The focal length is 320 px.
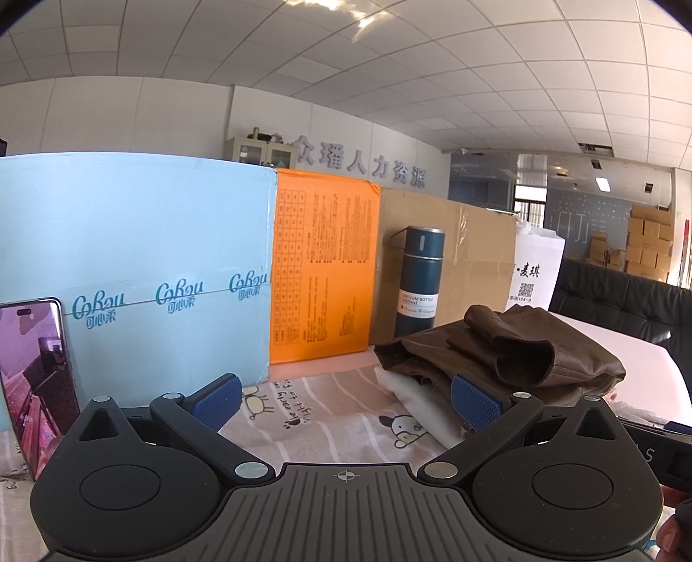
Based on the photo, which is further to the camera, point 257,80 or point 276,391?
point 257,80

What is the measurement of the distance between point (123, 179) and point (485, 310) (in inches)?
16.53

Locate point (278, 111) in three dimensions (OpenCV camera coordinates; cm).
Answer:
(-90.7, -245.1, 370.2)

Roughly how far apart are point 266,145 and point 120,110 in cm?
187.5

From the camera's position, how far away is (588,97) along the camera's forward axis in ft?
7.032

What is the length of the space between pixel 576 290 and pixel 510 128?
3.428m

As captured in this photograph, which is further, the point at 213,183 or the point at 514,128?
the point at 514,128

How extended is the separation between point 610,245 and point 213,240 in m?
6.928

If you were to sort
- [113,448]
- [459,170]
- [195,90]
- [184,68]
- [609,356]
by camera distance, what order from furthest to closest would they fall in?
[459,170] > [195,90] > [184,68] > [609,356] > [113,448]

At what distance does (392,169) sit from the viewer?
5128 millimetres

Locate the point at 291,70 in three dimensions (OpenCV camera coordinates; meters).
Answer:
(-0.623, -2.520, 2.906)

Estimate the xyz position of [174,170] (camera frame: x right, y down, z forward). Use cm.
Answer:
(-16.6, -12.2, 26.2)

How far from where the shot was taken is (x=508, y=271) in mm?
718

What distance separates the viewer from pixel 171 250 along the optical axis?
279mm

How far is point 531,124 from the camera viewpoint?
3394mm

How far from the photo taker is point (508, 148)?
4.694 meters

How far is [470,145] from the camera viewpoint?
16.422 ft

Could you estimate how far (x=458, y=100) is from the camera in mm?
3274

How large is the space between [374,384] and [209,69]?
3.824m

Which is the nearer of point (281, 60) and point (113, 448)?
point (113, 448)

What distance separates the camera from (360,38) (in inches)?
86.03

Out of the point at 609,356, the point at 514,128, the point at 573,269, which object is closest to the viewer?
the point at 609,356

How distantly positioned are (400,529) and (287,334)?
44.3 cm
